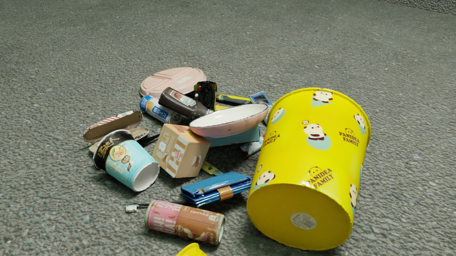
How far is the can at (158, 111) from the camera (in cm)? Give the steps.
Endpoints: (141, 99), (180, 122)
True size: about 13.3 cm
Size in pixels = sqrt((180 - 141)^2 + (122 - 99)^2) = 45 px
Focal length: about 330 px
Distance from the camera = focal length * true size / size in pixels = 330 * 13.3 / 45 = 97.5 cm
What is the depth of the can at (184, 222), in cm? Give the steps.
Endpoints: (146, 212), (223, 230)
True size: about 15.3 cm
Size in pixels = sqrt((223 - 146)^2 + (230 - 212)^2) = 79 px
Distance from the camera = focal length * true size / size in pixels = 330 * 15.3 / 79 = 63.9 cm
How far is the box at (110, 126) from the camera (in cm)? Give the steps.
Endpoints: (83, 135), (142, 118)
True size: about 16.0 cm
Size in pixels = sqrt((142 - 83)^2 + (135 - 118)^2) = 61 px
Distance from the camera = focal length * true size / size in pixels = 330 * 16.0 / 61 = 86.6 cm
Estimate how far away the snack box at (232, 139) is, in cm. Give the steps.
Endpoints: (210, 143), (260, 132)
True size: about 13.5 cm
Size in pixels = sqrt((260 - 210)^2 + (143 - 132)^2) = 51 px
Distance from the camera = focal length * true size / size in pixels = 330 * 13.5 / 51 = 87.4 cm
